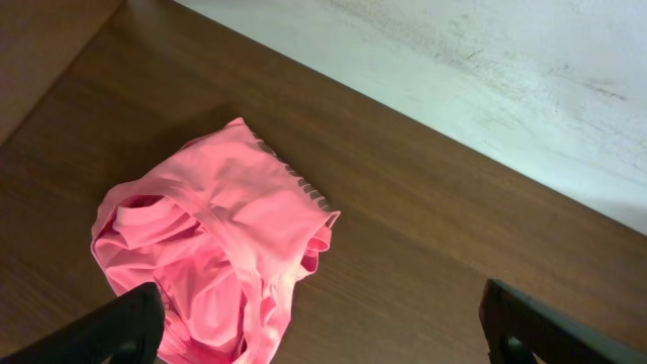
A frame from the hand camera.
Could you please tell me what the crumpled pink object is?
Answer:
It is a piece of pink fabric, possibly a garment.
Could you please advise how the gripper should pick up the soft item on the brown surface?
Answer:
Pinch a raised fold gently.
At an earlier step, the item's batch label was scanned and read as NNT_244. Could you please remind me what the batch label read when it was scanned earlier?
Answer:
The batch label read NNT_244.
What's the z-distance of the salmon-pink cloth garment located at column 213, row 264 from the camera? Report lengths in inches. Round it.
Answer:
13 inches
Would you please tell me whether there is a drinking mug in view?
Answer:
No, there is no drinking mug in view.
